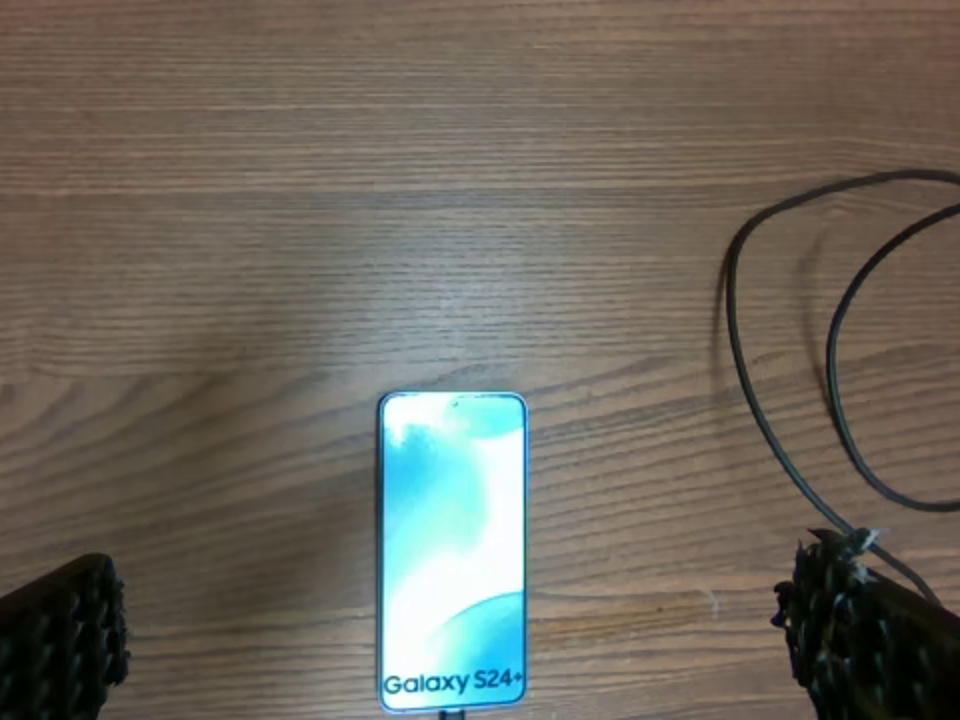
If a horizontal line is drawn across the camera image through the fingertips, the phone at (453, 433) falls above it.
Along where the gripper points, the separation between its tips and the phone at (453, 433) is 8.2 in.
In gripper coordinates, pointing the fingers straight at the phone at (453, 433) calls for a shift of 0.3 in to the right and 4.1 in down.
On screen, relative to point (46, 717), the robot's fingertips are higher.
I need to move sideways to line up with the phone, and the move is 0.3 in to the right.
